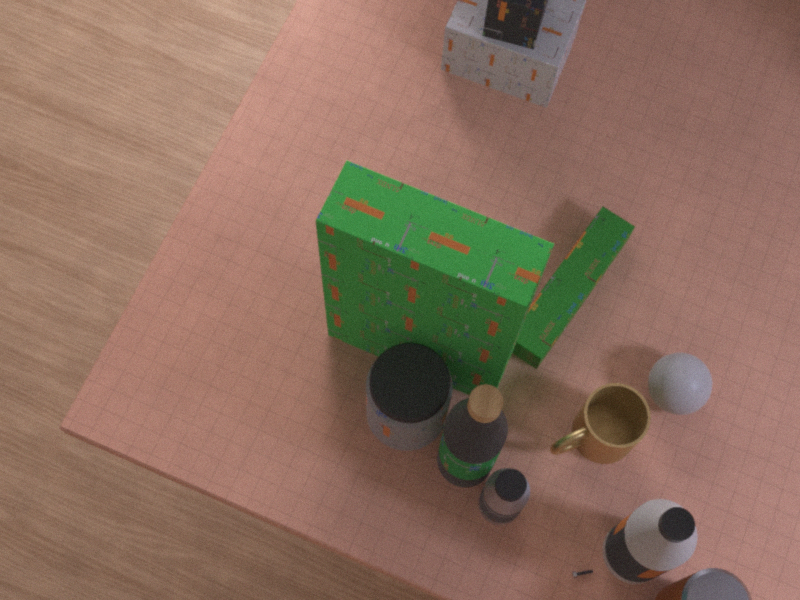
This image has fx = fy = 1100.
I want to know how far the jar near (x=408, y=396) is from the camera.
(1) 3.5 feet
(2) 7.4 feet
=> 1
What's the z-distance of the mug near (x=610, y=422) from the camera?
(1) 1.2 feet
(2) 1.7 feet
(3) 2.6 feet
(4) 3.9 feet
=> 4
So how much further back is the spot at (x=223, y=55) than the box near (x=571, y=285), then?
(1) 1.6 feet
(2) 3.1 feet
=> 2
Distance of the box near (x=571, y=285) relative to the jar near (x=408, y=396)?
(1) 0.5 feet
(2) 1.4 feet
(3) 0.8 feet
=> 3
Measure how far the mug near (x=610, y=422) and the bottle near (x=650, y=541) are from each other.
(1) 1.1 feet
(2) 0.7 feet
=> 2
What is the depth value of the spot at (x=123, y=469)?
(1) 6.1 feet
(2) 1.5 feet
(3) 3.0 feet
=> 1
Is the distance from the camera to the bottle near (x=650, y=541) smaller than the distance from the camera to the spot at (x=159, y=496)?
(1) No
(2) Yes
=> 2
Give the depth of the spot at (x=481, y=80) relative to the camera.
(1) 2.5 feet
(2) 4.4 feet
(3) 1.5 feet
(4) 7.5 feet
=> 2
